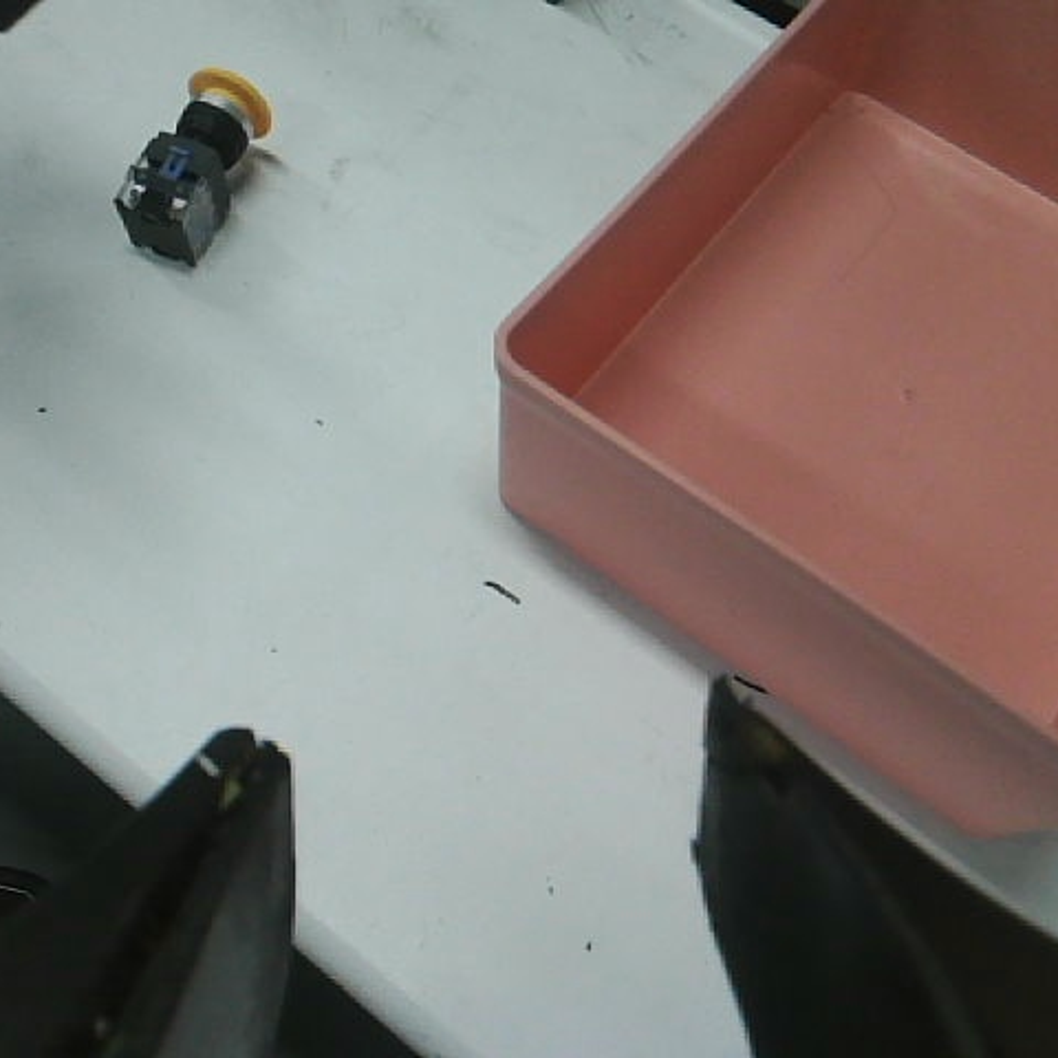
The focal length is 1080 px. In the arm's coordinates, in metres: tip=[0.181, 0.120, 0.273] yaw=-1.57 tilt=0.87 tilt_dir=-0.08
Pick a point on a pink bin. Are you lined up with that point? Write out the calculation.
Pink bin: pixel (845, 395)
Going straight down, the gripper lands at: (415, 1007)
Gap right in the picture ≈ 0.176 m
Gap up in the picture ≈ 0.232 m
Picture right, in the arm's axes = (cos(yaw), sin(yaw)) = (cos(-1.57), sin(-1.57)) = (0.001, -1.000)
Picture up, in the arm's axes = (-sin(yaw), cos(yaw)) = (1.000, 0.001)
Move = gap right · picture right + gap up · picture up = 0.176 · (0.001, -1.000) + 0.232 · (1.000, 0.001) = (0.232, -0.176) m
Target = tip + move = (0.181, 0.120) + (0.232, -0.176) = (0.413, -0.056) m
Distance to move = √(0.232² + (-0.176)²) = 0.291 m
Lined up (within 0.02 m)? 0.291 ≥ 0.02, so no
